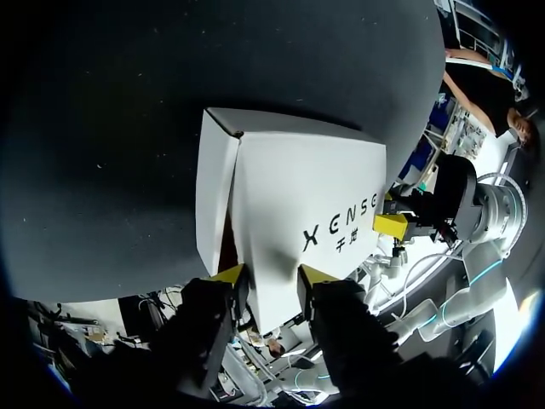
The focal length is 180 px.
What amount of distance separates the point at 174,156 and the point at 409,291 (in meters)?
5.78

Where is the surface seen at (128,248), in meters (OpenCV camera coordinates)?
(-0.131, 0.043, 0.118)

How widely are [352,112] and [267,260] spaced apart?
6.99 inches

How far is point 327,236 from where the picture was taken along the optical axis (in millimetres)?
143

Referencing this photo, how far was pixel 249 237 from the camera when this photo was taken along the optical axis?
3.83 inches

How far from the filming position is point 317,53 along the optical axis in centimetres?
10.2

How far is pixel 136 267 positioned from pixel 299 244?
165 millimetres

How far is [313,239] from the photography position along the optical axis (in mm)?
131

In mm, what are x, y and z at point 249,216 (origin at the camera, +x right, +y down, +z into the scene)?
(-13, 9, 93)

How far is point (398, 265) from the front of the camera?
1.11 meters

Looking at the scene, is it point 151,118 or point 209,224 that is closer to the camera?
point 151,118

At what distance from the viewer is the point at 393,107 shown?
8.62 inches

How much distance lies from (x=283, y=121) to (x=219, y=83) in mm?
48

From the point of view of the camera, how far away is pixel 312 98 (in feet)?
0.44

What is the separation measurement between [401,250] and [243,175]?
1560mm

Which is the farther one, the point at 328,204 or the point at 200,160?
the point at 328,204

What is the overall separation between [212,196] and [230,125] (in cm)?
4.3

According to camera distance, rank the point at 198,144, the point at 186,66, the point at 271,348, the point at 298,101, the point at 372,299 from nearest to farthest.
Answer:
1. the point at 186,66
2. the point at 198,144
3. the point at 298,101
4. the point at 372,299
5. the point at 271,348

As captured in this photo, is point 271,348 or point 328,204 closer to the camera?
point 328,204

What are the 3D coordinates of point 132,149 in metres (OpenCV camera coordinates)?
(-0.086, -0.031, 0.081)

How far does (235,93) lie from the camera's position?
98 millimetres

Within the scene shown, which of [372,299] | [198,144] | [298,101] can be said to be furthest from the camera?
[372,299]

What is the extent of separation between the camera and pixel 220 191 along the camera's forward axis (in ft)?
0.30
